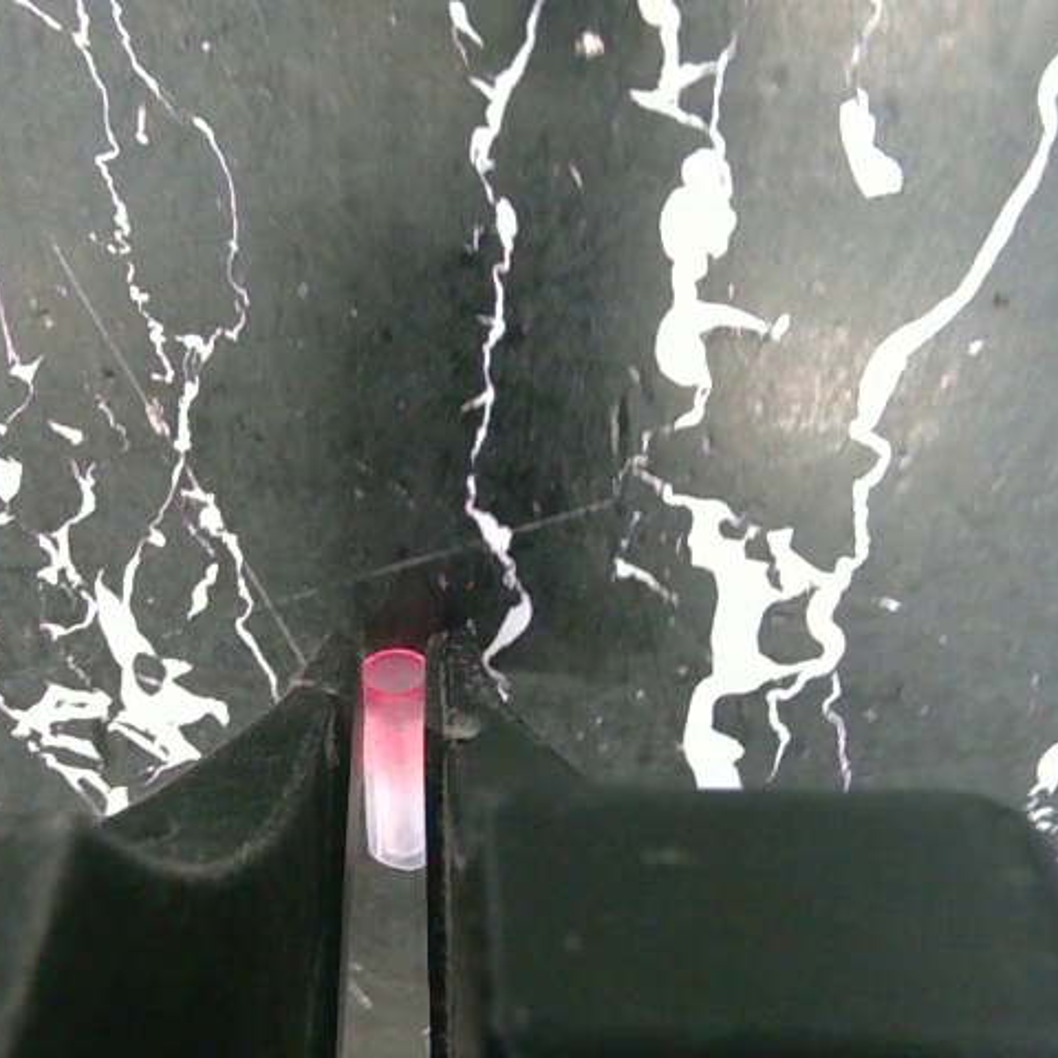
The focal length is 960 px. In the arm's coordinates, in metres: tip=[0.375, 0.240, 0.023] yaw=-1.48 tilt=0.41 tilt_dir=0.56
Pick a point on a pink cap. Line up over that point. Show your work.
Pink cap: pixel (395, 666)
Spot straight below the gripper: (403, 633)
Error right in the image ≈ 0.000 m
Error up in the image ≈ -0.005 m
Image right, in the arm's axes = (cos(yaw), sin(yaw)) = (cos(-1.48), sin(-1.48)) = (0.091, -0.996)
Image up, in the arm's axes = (-sin(yaw), cos(yaw)) = (0.996, 0.091)
Move = error right × image right + error up × image up = 0.000 × (0.091, -0.996) + (-0.005) × (0.996, 0.091) = (-0.005, 0.000) m
Target = tip + move = (0.375, 0.240) + (-0.005, 0.000) = (0.370, 0.240) m
Distance to move = √((-0.005)² + 0.000²) = 0.005 m
Lined up already (within 0.02 m)? 0.005 < 0.02, so yes
